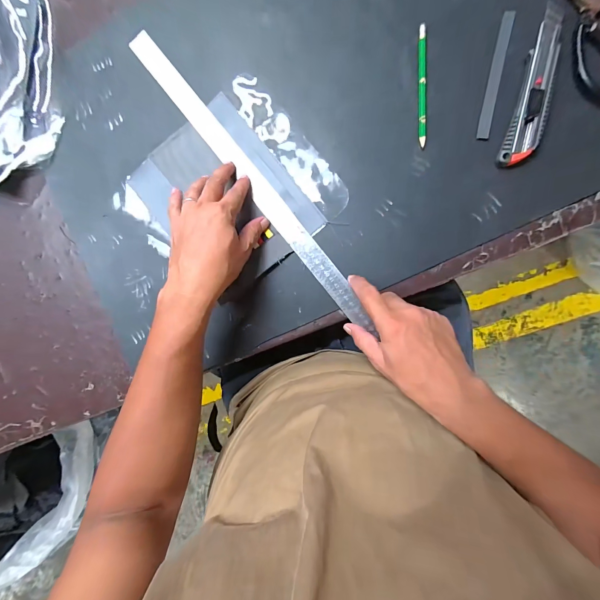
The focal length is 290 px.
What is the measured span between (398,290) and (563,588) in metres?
0.267

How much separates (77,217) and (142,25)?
0.270m

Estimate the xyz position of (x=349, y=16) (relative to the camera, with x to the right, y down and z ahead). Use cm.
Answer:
(6.0, -34.5, 35.2)

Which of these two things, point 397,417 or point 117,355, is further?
point 117,355

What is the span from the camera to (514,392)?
3.622ft

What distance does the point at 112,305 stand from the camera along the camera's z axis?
0.408 meters

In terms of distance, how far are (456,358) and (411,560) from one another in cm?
16.7

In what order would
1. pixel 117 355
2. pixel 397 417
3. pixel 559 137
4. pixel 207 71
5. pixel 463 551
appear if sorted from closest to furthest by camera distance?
pixel 463 551
pixel 397 417
pixel 559 137
pixel 207 71
pixel 117 355

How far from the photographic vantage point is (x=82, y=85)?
0.397 meters

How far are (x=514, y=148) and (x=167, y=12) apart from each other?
1.536ft

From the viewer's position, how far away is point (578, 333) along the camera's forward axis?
3.457 ft

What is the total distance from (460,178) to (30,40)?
599 mm

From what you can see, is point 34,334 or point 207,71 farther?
point 34,334

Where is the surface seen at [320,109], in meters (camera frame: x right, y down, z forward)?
(0.025, -0.238, 0.361)

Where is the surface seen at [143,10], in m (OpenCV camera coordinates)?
(-0.207, -0.385, 0.382)

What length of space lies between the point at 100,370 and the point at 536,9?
70.2 cm

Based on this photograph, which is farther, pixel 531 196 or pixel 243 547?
pixel 531 196

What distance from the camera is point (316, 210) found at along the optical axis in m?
0.369

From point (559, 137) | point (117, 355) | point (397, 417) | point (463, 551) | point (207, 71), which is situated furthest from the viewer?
point (117, 355)

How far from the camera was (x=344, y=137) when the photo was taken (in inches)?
14.27

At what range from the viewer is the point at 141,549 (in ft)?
0.818

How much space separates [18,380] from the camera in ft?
1.442

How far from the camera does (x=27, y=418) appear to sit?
1.464 feet
